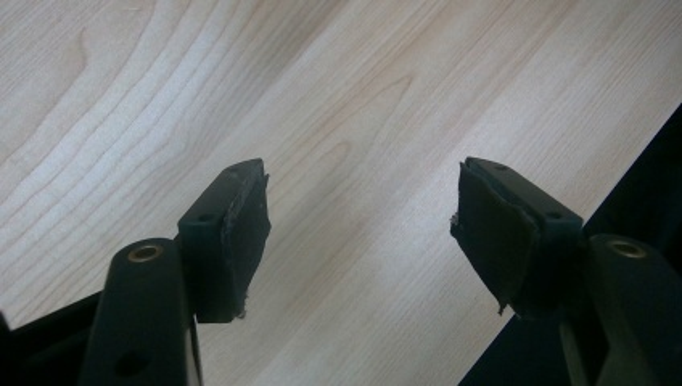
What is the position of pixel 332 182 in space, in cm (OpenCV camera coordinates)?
(-0.5, -0.6, 17.9)

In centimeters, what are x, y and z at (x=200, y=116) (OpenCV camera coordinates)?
(-7.0, -3.8, 17.3)

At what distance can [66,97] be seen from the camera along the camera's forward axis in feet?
0.550

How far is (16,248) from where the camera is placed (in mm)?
164

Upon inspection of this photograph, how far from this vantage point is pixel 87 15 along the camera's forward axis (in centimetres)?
16.9

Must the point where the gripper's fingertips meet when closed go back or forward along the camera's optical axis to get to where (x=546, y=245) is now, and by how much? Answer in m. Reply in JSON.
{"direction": "back", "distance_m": 0.034}

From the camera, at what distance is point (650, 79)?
7.77 inches

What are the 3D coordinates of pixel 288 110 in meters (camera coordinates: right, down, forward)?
(-0.027, -0.042, 0.178)

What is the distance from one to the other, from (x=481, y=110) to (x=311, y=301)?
135mm

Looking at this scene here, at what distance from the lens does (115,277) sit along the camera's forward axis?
0.066m

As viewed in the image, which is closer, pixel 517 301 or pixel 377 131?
pixel 517 301

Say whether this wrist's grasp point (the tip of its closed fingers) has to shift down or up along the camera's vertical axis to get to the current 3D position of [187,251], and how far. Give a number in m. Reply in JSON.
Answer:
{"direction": "down", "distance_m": 0.017}

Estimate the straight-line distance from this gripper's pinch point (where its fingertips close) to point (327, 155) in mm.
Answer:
74

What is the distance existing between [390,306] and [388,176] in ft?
0.221

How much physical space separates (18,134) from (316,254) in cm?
15.3

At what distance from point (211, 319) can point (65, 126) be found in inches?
5.83

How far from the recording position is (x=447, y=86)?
0.611 ft

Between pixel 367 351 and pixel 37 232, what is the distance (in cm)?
17.1

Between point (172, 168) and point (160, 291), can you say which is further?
point (172, 168)

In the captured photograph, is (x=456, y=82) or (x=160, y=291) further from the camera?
(x=456, y=82)

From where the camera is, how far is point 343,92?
181 mm

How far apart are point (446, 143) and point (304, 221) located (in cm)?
8.5

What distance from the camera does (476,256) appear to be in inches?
3.82

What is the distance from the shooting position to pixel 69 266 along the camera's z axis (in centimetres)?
16.6

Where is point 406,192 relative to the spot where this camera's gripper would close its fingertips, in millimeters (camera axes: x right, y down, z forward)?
(29, 4, 75)
